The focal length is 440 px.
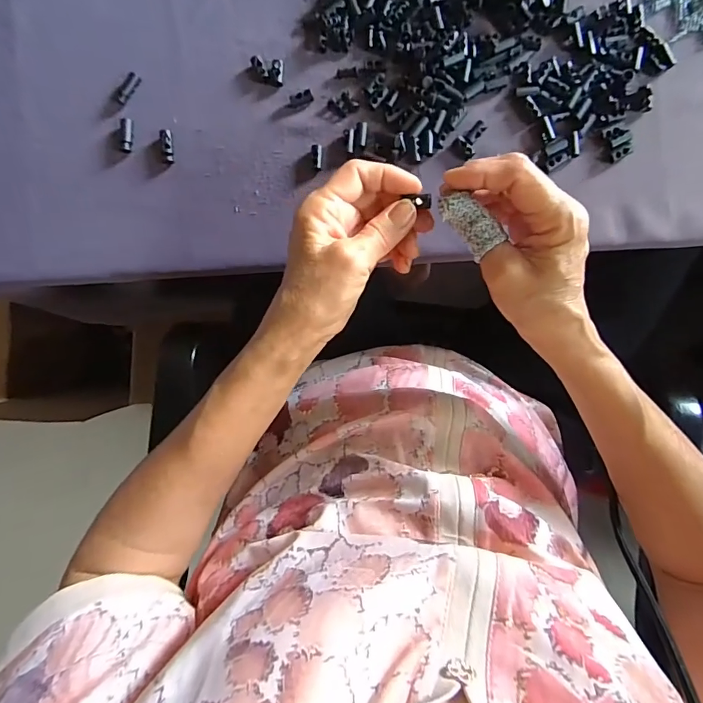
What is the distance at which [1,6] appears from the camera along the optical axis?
350 millimetres

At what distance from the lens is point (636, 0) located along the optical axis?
308 millimetres

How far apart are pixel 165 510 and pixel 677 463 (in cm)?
32.3

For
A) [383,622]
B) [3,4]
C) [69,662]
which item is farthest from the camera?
[3,4]

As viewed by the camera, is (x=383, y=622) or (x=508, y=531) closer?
(x=383, y=622)

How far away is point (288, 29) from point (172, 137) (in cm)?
12.4

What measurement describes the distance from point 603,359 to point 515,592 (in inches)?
5.40

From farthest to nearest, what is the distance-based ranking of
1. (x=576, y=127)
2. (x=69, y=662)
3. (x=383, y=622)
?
(x=576, y=127), (x=69, y=662), (x=383, y=622)

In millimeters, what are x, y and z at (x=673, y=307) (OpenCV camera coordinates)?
(534, -74, 686)

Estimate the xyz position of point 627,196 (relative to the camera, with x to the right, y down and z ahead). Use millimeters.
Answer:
(213, -120, 316)

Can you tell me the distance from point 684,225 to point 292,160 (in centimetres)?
30.4

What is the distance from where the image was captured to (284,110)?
0.336m

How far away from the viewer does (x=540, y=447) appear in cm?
36.0

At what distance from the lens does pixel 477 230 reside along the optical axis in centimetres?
24.3

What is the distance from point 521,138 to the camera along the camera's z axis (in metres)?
0.323

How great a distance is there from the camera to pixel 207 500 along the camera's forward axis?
1.019ft

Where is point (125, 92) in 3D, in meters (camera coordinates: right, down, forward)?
(-0.173, -0.201, 0.344)

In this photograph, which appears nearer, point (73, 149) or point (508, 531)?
point (508, 531)

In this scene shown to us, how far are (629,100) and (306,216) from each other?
0.270 meters

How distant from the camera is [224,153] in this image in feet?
1.116

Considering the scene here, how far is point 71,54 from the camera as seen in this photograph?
13.77 inches

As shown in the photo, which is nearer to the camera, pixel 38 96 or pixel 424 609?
pixel 424 609

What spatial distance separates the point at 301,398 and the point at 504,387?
18.2cm
